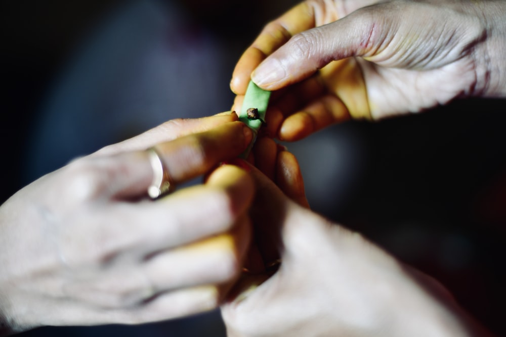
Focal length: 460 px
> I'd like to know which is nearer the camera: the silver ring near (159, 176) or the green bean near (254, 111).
The silver ring, it seems.
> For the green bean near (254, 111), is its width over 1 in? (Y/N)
N
